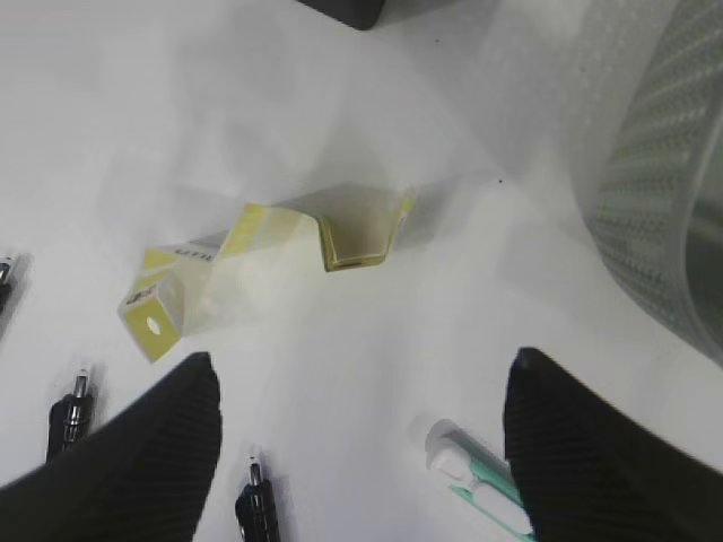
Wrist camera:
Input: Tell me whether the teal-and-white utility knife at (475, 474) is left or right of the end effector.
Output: right
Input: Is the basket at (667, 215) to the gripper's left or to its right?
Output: right
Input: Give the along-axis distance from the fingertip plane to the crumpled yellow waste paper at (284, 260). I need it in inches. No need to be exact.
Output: 4
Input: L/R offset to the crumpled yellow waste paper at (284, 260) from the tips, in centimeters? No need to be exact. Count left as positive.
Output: 3
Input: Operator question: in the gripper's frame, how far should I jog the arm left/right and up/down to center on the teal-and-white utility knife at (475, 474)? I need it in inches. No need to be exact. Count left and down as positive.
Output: (-2, 4)
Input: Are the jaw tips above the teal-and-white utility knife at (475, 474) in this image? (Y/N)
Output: Y
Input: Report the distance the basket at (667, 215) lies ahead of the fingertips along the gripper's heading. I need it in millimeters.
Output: 27
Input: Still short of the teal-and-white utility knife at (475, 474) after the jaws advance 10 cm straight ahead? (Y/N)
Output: N
